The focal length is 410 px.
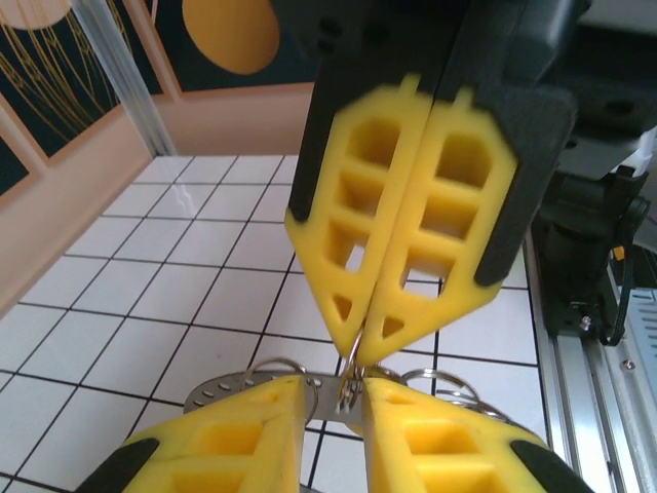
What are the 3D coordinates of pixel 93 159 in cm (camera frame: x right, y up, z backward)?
(-44.4, 17.0, -76.9)

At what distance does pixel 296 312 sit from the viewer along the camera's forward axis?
1.639 ft

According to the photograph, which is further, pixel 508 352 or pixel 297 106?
pixel 297 106

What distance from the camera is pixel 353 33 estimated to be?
9.8cm

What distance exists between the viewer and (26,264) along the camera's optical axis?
65.0 centimetres

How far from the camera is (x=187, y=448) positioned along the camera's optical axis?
2.46 inches

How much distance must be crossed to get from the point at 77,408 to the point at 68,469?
6.8 centimetres

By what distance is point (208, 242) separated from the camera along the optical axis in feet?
2.047

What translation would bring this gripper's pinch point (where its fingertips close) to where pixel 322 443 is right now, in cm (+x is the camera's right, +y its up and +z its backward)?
(-0.5, -14.9, -28.8)

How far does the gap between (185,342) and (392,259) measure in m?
0.458

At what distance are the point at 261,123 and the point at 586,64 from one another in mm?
775

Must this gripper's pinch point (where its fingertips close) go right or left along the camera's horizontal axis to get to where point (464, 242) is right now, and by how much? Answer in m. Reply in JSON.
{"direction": "right", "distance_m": 0.028}

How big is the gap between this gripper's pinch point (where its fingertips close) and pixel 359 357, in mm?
11

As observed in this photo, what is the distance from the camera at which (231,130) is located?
2.777 feet

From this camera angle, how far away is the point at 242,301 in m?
0.527

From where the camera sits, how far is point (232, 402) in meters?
0.077

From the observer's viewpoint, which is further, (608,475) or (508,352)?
(508,352)

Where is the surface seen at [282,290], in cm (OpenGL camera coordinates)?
(-5.7, -5.4, -53.0)

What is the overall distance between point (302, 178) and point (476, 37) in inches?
1.82

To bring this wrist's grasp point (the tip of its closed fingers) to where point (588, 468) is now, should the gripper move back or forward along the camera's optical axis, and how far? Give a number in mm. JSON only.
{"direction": "forward", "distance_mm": 238}

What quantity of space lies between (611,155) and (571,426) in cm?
33.3

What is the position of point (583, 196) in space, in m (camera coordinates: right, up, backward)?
(0.242, 0.049, -0.379)

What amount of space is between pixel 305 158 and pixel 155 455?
65 millimetres

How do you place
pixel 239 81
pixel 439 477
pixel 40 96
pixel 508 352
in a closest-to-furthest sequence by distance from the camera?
1. pixel 439 477
2. pixel 508 352
3. pixel 40 96
4. pixel 239 81

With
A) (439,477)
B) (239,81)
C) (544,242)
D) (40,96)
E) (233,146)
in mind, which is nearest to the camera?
(439,477)

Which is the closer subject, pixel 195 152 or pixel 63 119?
pixel 63 119

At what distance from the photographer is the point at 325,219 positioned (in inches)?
3.74
